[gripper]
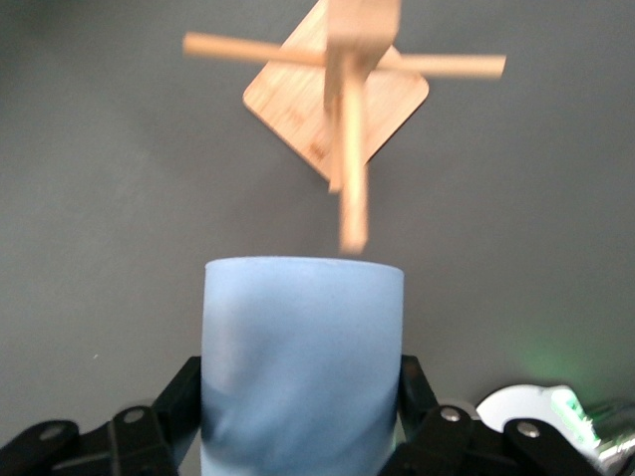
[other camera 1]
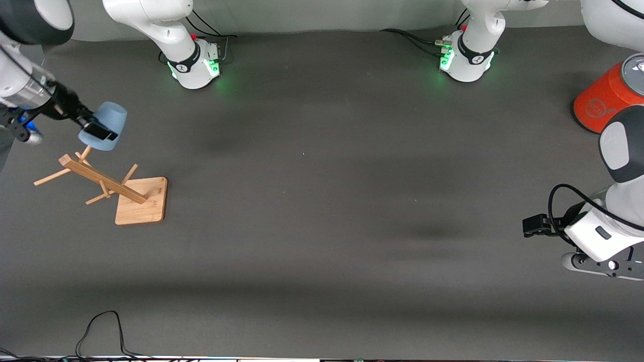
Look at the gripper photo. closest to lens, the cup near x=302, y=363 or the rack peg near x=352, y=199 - The cup.
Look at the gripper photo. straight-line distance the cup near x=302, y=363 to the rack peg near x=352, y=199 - 7.0 centimetres.
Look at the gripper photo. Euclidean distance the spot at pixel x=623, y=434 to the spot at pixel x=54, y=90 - 87.1 centimetres.
